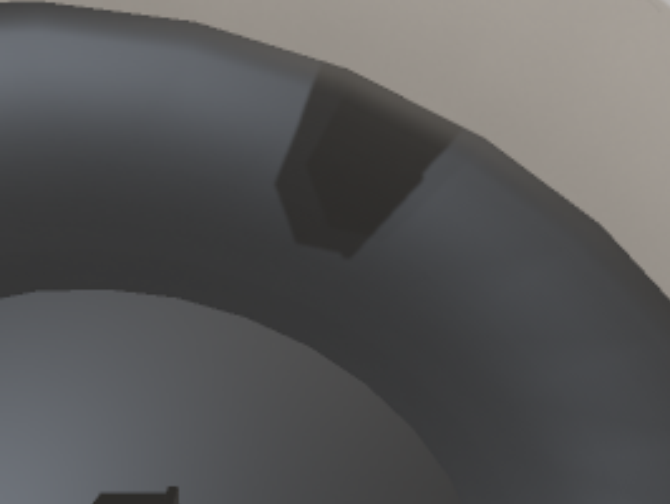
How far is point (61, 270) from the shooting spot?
0.136m

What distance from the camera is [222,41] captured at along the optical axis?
11.0 cm

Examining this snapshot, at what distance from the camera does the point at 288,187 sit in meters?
0.121

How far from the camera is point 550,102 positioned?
12.9cm

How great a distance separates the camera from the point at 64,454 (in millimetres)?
148
